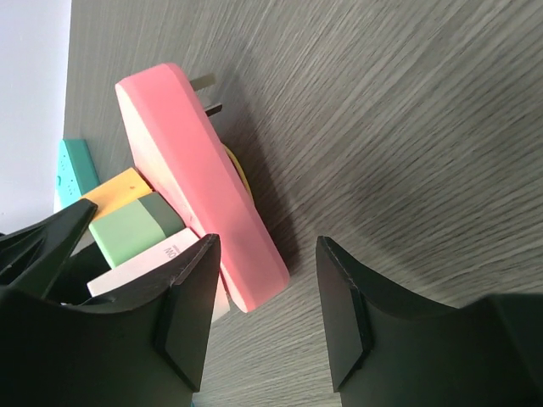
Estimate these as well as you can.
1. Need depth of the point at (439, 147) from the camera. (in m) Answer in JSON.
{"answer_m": 0.122}
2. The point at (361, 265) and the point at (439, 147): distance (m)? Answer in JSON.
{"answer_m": 0.055}
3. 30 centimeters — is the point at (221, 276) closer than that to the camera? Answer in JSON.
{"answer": true}
